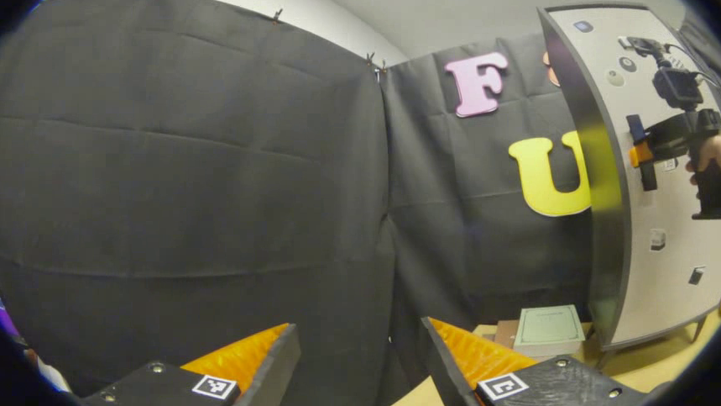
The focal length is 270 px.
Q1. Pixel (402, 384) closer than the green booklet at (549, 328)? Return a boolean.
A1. false

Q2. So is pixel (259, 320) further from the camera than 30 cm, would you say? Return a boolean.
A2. true

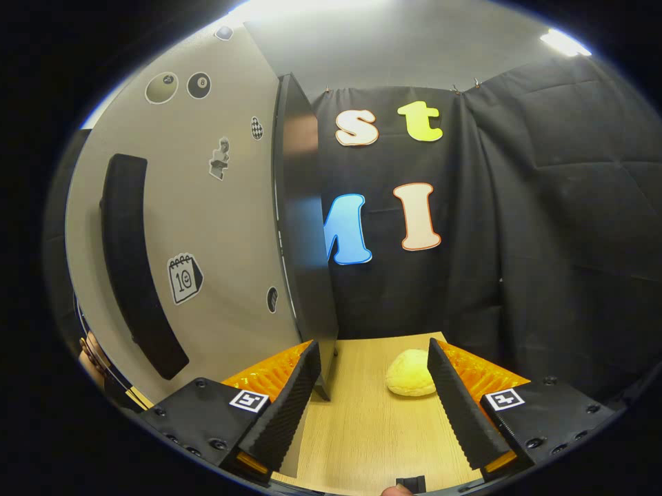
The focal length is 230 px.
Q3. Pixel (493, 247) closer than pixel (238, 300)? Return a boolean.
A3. false

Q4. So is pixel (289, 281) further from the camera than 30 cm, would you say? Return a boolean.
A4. true

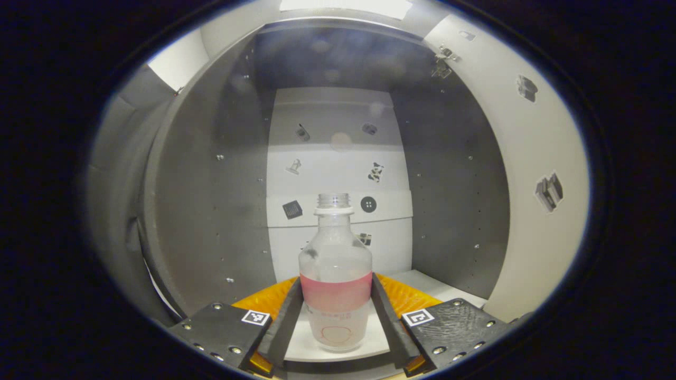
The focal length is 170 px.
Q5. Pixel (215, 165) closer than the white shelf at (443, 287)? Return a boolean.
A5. true

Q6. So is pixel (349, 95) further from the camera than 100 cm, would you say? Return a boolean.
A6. false

